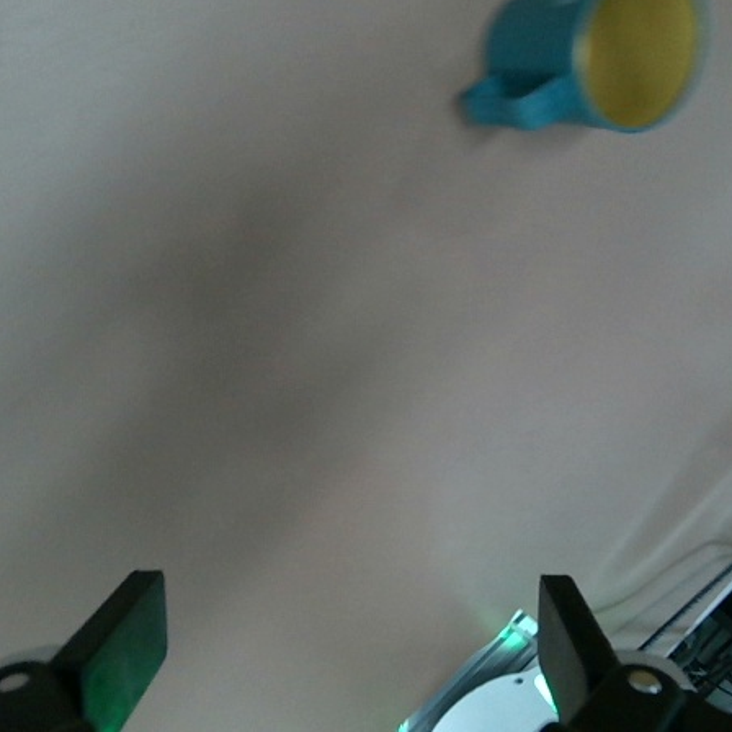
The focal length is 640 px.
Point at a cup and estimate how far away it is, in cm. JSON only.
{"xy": [626, 61], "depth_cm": 35.7}
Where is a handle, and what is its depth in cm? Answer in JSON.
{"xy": [492, 102], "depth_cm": 34.6}
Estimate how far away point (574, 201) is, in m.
0.440
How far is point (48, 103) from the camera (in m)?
0.299
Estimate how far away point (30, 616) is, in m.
0.388
